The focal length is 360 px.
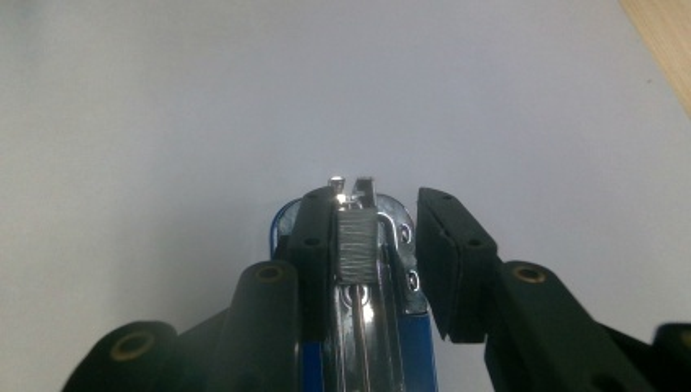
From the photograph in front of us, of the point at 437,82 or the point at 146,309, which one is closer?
the point at 146,309

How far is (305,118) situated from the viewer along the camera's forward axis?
168mm

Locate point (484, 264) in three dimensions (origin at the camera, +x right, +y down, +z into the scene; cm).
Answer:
(2.8, 1.4, 7.1)

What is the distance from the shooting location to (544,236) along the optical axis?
15.5cm

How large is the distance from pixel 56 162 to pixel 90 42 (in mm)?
68

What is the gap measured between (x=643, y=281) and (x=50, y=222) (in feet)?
0.808

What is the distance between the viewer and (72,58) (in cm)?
17.1

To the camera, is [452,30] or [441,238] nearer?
[441,238]

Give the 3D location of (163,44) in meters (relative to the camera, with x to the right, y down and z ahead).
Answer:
(-0.092, -0.076, 0.178)

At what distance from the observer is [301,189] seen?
6.05 inches

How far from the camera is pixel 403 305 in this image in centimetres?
12.2

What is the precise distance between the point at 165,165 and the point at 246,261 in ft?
0.186

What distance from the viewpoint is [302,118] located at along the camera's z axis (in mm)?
167

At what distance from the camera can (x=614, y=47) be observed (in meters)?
0.201

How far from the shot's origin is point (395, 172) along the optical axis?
16.0 centimetres

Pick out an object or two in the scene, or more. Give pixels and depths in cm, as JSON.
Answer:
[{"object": "stapler", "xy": [368, 325], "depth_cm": 10.6}]

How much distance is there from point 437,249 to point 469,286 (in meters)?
0.011

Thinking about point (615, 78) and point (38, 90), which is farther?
point (615, 78)
